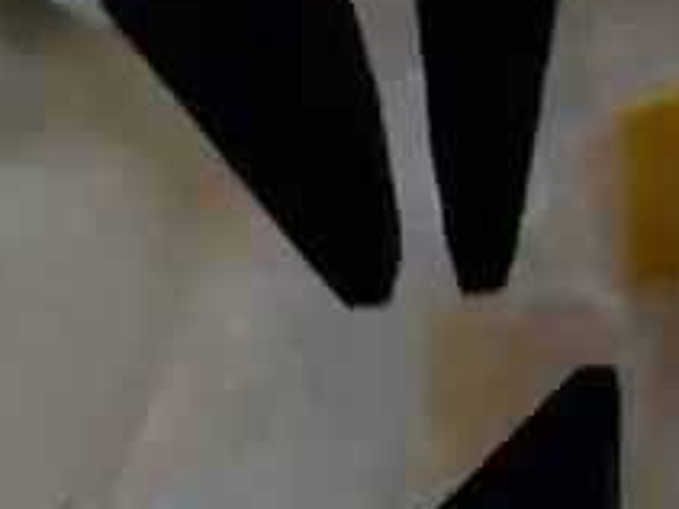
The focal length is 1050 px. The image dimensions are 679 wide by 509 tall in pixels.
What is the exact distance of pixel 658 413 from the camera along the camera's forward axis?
23.3 centimetres

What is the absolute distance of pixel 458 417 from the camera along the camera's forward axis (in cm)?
26.3

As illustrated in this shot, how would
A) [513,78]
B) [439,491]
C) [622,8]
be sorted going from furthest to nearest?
[622,8] → [439,491] → [513,78]

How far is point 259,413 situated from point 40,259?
0.132 meters

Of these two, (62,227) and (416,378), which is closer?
(416,378)

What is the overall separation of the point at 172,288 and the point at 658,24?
181 mm

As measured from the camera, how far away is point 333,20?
0.079m

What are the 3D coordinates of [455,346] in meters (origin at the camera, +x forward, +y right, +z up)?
(0.279, 0.032, -0.024)

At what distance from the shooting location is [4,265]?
15.65 inches

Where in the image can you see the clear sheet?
(664,339)

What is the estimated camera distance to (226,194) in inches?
14.67

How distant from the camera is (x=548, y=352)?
0.260 m

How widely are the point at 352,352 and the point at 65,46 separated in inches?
10.52

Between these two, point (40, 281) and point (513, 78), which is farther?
point (40, 281)

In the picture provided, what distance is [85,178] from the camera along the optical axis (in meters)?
0.417

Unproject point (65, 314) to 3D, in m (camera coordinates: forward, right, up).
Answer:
(0.364, -0.085, -0.019)

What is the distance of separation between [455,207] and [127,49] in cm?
40.8

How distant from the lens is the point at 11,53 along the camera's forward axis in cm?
51.9
